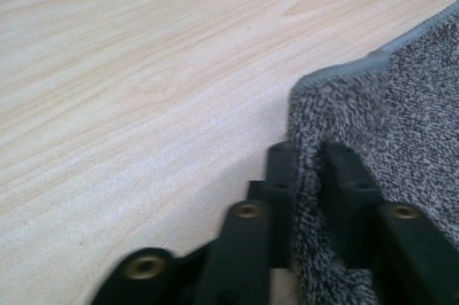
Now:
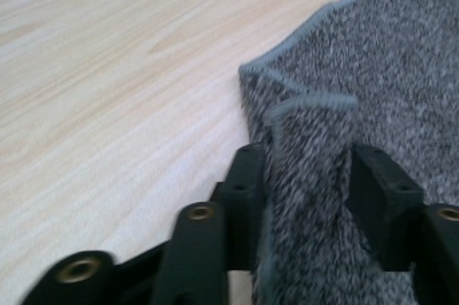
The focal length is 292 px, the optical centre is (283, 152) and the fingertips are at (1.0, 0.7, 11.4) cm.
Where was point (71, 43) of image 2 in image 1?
out of view
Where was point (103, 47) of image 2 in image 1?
[239, 3]
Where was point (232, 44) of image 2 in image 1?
[363, 20]
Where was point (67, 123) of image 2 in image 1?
[208, 72]
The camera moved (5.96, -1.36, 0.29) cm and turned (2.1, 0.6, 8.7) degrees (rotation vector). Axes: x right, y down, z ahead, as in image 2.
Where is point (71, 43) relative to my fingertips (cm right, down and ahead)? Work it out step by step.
Match in image 1: out of view, so can't triangulate
Depth by eye ~ 15.4 cm
Right of the camera ~ -11.4 cm
Down from the camera ~ -5.9 cm
Offset = (right, down, depth) - fingertips = (-11.4, -5.9, 15.4) - (1.0, 0.7, 11.4) = (-12.4, -6.6, 4.0) cm
Would closing now pinch that exact spot? no
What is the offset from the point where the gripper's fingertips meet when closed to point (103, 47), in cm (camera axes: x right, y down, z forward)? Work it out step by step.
Match in image 1: (239, 3)
Lens distortion: small
Without the rotation = (239, 3) rotated by (-2.1, -0.6, -8.7) degrees = (216, 24)
Shift in x = 216 - 103 = 113 px
Pixels from centre = 216 - 283 = -67 px
Depth = (focal length * move right - pixels from centre * move ahead) / shift = (292 * 5.96 - (-67) * 0.29) / 113 = (1740.32 - (-19.43)) / 113 = 1759.75 / 113 = 15.6 cm
Right of the camera ~ -9.8 cm
Down from the camera ~ -5.7 cm
Offset = (right, down, depth) - fingertips = (-9.8, -5.7, 15.6) - (1.0, 0.7, 11.4) = (-10.8, -6.4, 4.2) cm
Would closing now pinch that exact spot? no
